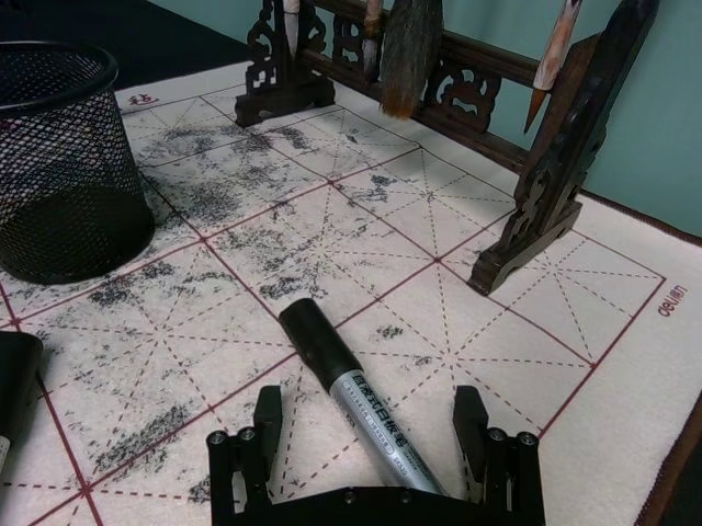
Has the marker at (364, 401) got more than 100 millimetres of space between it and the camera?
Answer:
Yes
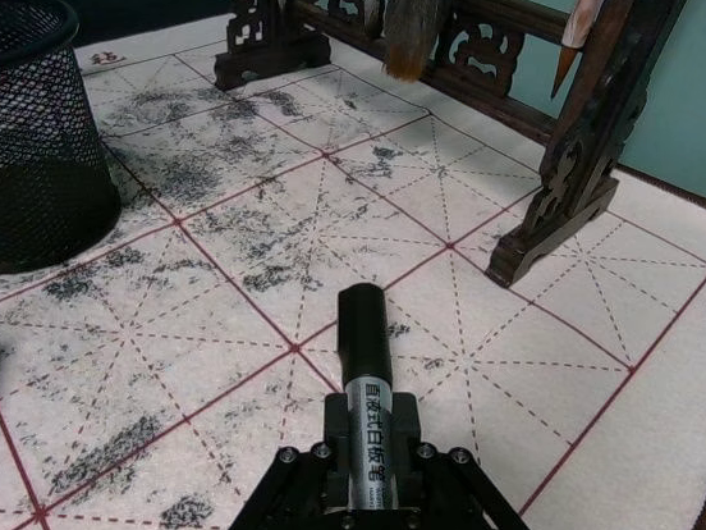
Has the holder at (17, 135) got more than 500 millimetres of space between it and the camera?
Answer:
No
